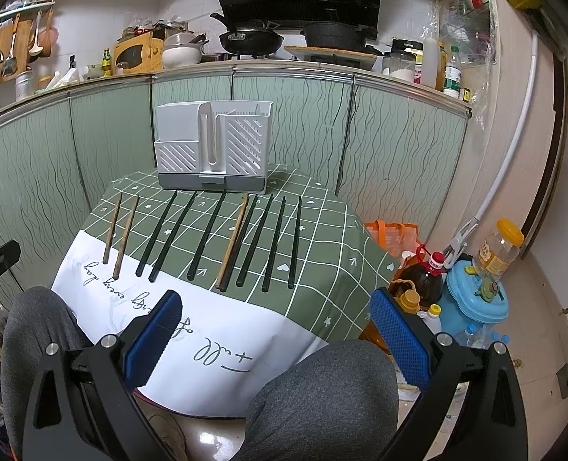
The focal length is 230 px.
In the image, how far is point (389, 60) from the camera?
0.641 meters

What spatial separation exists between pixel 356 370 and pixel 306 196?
372mm

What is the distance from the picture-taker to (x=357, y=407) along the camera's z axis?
15.1 centimetres

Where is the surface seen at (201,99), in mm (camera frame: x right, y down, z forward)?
(-339, -547, 816)

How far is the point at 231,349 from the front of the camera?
21.3cm

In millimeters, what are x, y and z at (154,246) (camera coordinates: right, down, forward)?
(-196, 24, 315)

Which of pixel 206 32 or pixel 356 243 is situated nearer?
pixel 356 243

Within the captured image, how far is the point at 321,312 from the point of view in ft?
0.938

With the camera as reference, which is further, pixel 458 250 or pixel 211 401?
pixel 458 250

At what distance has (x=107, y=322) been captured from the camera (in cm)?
20.1

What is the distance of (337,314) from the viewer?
0.309m

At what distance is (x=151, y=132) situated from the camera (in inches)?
37.50

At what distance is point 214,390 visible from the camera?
0.616 ft

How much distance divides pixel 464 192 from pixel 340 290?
65.1 centimetres

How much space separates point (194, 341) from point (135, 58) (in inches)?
59.63

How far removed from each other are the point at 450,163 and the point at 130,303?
0.976 metres

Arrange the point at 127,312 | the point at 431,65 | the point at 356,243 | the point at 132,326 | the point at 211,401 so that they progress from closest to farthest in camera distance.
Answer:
the point at 132,326
the point at 211,401
the point at 127,312
the point at 356,243
the point at 431,65

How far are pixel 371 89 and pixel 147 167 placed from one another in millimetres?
1063

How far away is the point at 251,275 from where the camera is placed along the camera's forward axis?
0.964 feet

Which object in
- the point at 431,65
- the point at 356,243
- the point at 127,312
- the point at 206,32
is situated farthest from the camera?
the point at 206,32

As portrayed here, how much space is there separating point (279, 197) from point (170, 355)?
0.363 m

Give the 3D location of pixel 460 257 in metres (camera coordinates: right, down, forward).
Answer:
(0.632, 0.099, 0.655)

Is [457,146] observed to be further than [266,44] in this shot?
No
